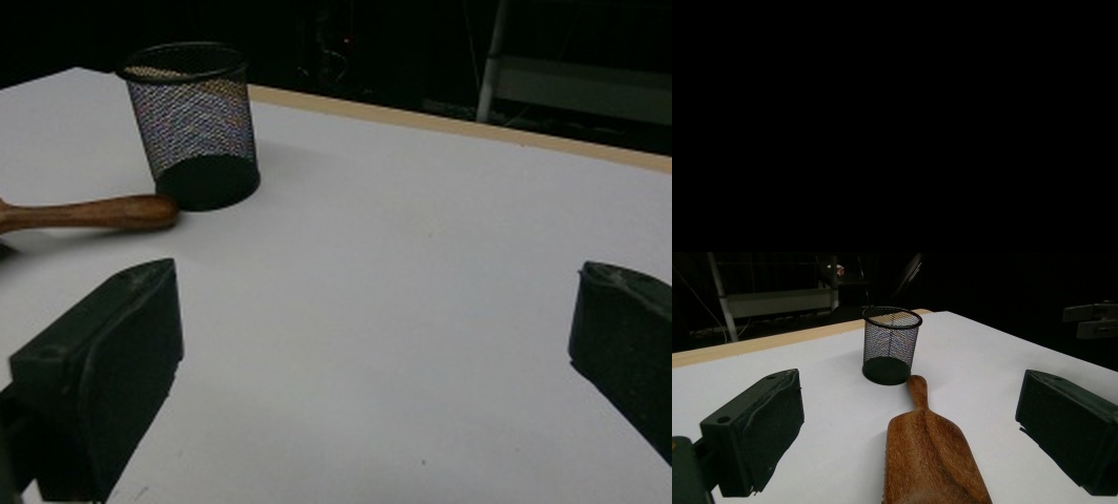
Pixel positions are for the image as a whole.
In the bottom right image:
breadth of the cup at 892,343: 3 inches
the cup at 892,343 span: 5 inches
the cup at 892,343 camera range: 13 inches
